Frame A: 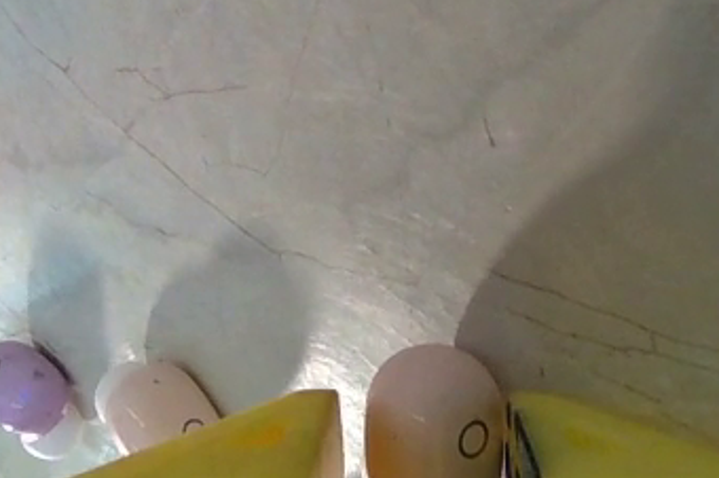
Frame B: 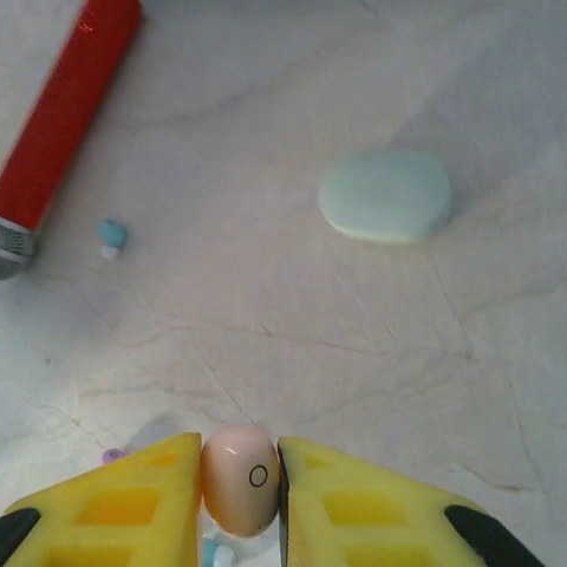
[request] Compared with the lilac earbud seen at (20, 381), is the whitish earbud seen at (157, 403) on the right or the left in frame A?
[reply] Right.
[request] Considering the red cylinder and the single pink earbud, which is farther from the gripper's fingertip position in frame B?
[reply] The red cylinder.
